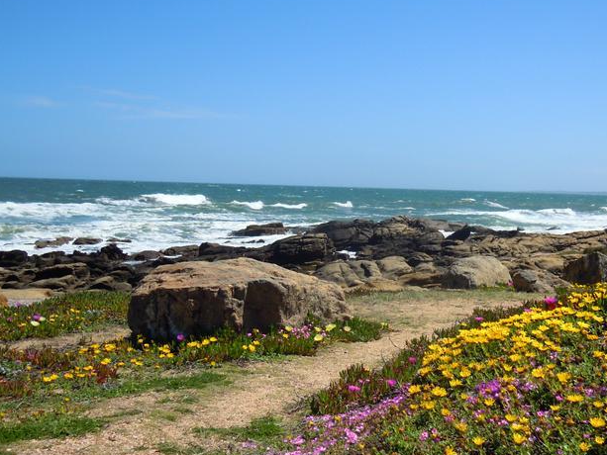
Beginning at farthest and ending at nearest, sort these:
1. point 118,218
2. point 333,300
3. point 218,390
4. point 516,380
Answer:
point 118,218
point 333,300
point 218,390
point 516,380

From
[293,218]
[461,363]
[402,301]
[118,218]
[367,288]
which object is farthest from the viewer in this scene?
[293,218]

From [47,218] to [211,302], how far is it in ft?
147

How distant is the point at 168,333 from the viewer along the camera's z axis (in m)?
11.2

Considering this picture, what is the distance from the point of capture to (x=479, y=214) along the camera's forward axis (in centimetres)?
7558

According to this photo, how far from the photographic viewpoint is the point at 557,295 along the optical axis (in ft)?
38.8

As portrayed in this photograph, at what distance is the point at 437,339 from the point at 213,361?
3.57m

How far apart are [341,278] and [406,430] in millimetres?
20665

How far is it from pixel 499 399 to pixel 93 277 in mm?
24837

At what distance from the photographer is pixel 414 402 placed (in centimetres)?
563

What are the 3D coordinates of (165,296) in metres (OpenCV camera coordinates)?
(-2.55, 1.29, 11.21)

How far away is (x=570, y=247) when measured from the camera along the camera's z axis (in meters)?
36.8

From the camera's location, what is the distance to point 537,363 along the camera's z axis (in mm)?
5466

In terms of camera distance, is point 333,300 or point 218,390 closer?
point 218,390

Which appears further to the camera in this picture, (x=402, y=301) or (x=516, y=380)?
(x=402, y=301)

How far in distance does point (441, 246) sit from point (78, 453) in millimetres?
32556

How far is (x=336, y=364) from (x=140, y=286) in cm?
461

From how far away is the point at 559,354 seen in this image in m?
5.44

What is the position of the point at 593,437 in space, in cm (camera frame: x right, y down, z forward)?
(185, 134, 370)

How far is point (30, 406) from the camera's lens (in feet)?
24.3

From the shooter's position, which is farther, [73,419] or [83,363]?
[83,363]

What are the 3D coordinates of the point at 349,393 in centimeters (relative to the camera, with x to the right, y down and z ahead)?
(55, 198, 708)

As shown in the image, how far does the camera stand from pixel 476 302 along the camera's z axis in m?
15.2
